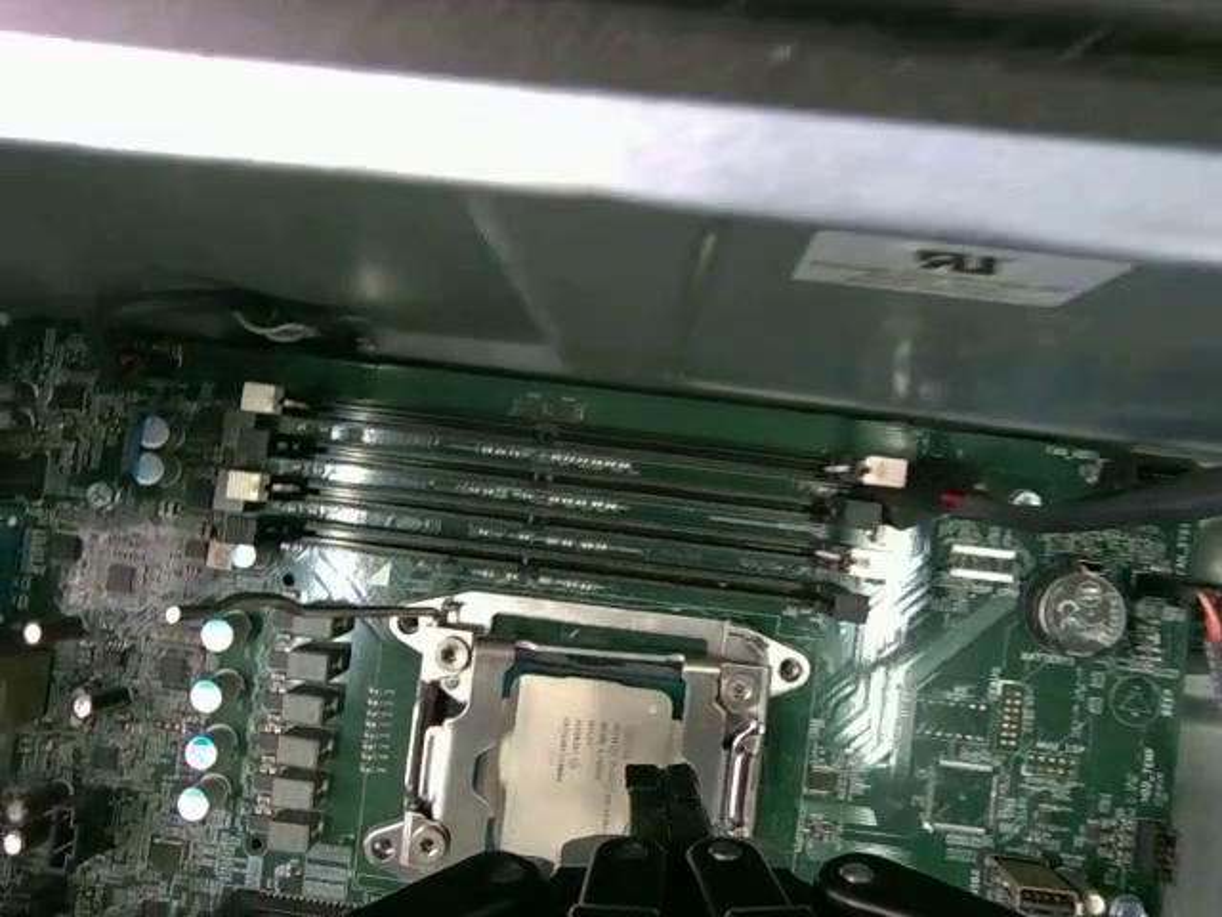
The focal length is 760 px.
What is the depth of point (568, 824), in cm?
17.5
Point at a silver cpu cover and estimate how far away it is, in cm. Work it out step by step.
Position in the image: (527, 726)
Opposite edges: (412, 731), (759, 770)
Apparent size = √((759 - 412)² + (770 - 731)²) = 349 px
Real size ≈ 8.2 cm
Depth = focal length × real size / apparent size = 760 × 8.2 / 349 = 17.9 cm
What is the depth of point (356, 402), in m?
0.185
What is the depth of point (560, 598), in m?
0.183
